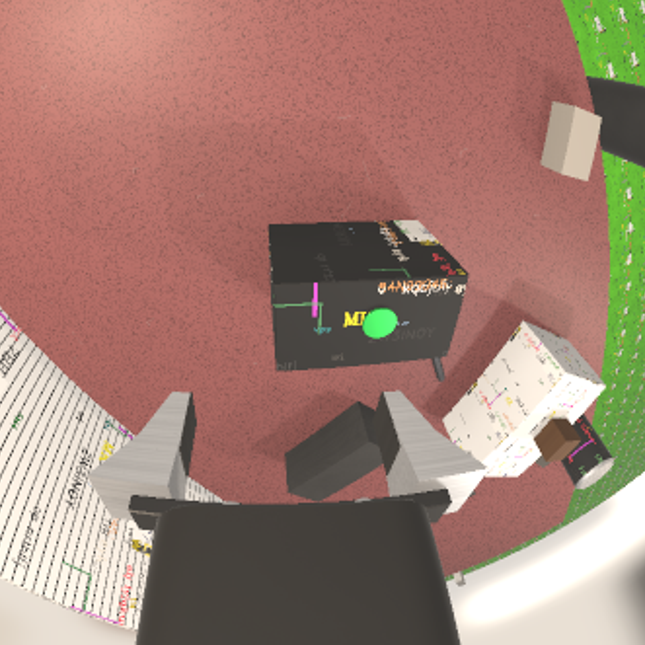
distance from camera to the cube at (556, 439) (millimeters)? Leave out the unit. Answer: 340
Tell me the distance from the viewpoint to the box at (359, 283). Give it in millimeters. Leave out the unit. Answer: 211
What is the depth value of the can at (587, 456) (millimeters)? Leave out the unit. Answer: 421
